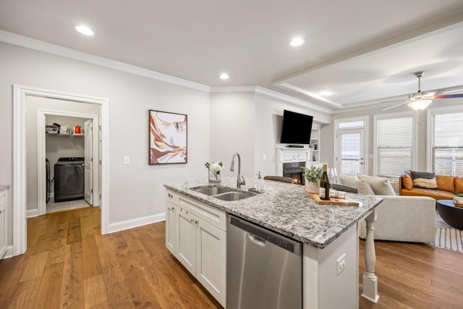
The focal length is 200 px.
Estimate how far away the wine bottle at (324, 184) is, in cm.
165.8
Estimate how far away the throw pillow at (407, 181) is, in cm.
452.0
